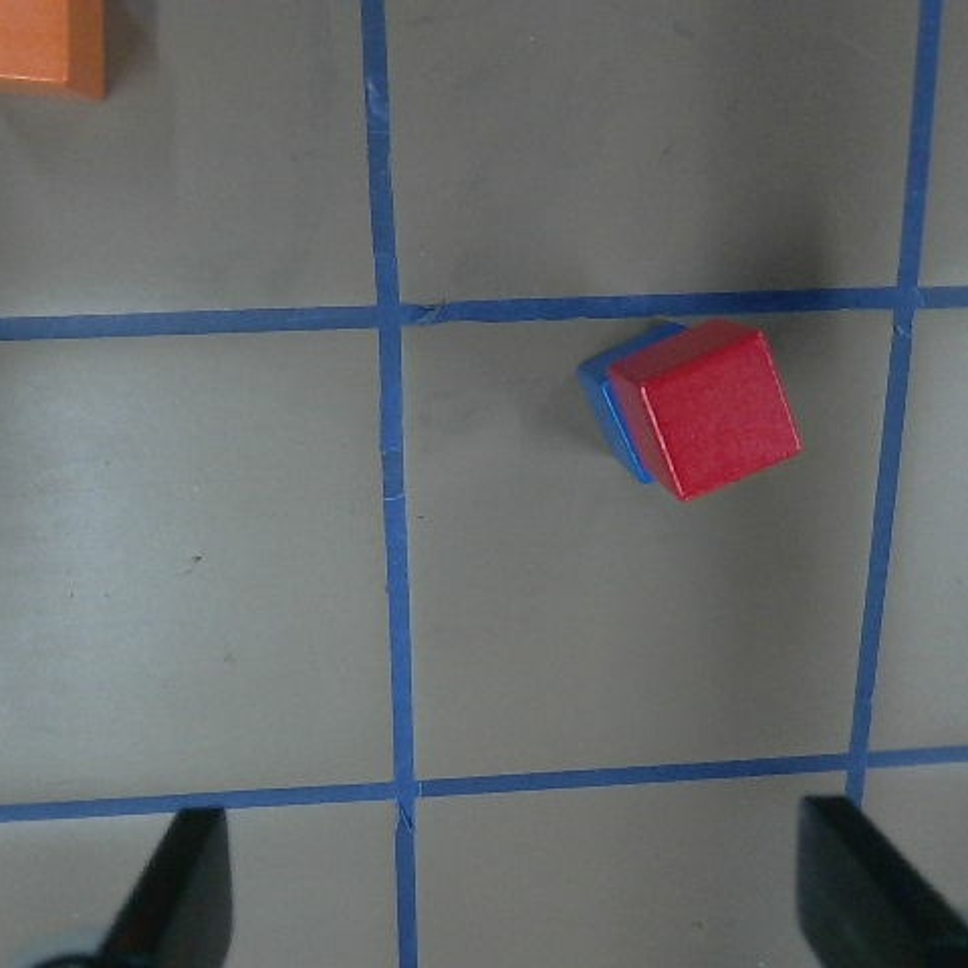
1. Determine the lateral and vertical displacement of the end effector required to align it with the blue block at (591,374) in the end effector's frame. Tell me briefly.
Move 54 millimetres right and 78 millimetres up.
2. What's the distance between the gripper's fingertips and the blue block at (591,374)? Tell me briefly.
Something like 272 millimetres.
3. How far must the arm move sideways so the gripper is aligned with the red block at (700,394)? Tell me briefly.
About 82 millimetres right, I think.
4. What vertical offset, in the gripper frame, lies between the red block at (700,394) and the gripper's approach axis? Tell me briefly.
Shift 70 millimetres up to line up.
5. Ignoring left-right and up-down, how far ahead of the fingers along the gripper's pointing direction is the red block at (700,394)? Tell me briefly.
Looks like 186 millimetres.
